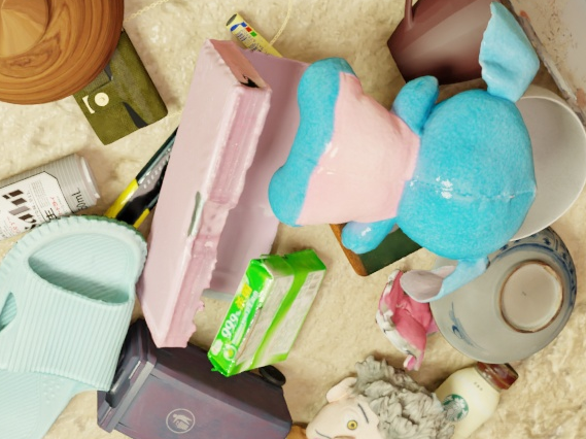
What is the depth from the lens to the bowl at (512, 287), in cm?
85.9
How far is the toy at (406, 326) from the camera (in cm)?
87.8
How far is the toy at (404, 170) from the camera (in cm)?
69.0
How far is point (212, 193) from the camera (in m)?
0.702
